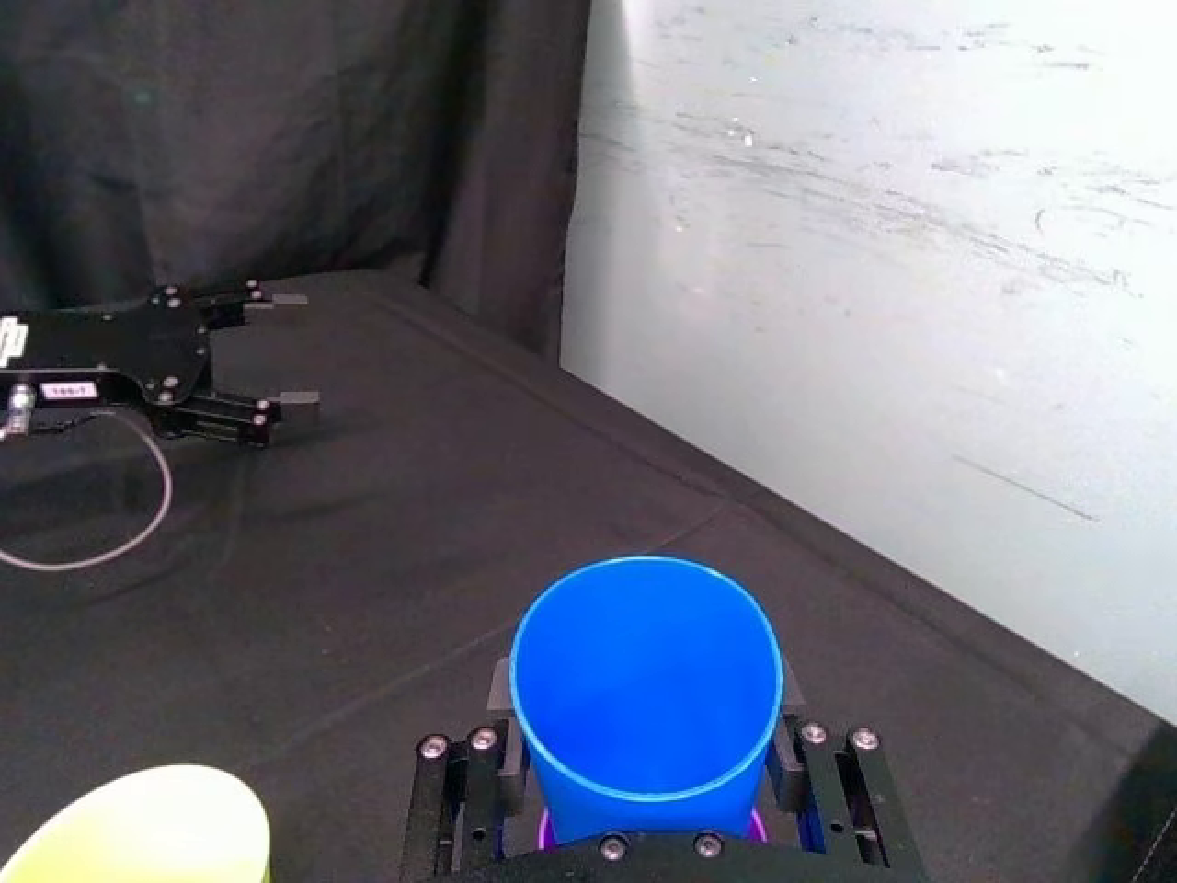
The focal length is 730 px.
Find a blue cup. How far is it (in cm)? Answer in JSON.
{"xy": [648, 672], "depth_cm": 18.4}
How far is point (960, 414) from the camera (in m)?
0.65
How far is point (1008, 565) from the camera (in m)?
0.65
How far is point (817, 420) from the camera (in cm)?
77.2
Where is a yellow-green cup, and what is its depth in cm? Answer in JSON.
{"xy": [181, 823], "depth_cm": 21.0}
